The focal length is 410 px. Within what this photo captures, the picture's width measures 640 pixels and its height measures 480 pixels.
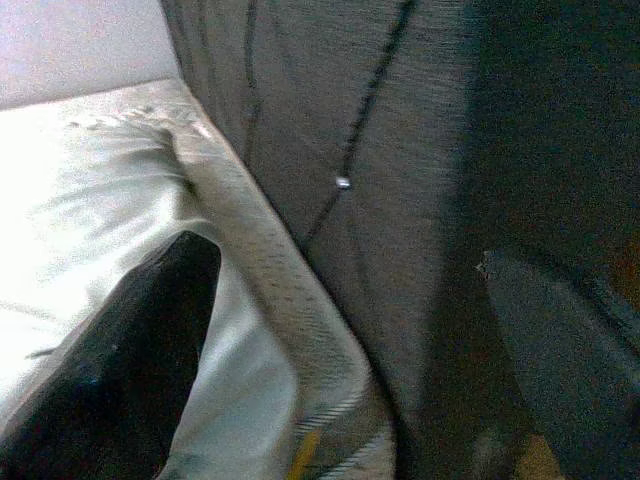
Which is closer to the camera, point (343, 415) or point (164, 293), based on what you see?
point (164, 293)

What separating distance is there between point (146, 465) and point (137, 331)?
0.023 meters

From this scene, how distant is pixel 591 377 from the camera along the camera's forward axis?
0.067 metres

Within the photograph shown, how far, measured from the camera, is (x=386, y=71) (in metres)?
0.243

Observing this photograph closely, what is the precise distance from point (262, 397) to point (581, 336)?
0.268 meters

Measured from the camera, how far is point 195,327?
8.2 cm

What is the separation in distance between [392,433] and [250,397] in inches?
7.19

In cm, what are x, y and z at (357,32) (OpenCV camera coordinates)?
(2.2, -13.2, 26.1)

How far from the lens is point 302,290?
47.8cm

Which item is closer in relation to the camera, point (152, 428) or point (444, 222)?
point (152, 428)

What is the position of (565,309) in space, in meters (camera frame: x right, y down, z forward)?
(0.042, 0.012, 0.072)

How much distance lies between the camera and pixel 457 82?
0.200 meters

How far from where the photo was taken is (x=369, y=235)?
0.336 metres

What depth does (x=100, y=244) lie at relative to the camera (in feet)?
0.998

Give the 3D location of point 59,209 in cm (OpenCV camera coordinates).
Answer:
(-22.3, -2.6, 34.6)

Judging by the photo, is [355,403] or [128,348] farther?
[355,403]

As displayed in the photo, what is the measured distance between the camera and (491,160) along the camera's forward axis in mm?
218

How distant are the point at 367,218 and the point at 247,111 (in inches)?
15.03

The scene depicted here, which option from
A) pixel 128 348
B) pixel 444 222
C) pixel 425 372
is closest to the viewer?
pixel 128 348

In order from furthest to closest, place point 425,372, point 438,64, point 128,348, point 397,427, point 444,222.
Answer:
point 397,427
point 425,372
point 444,222
point 438,64
point 128,348

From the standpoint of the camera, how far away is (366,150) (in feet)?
0.976

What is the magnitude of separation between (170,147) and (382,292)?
350 mm

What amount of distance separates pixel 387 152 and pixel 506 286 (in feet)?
0.626
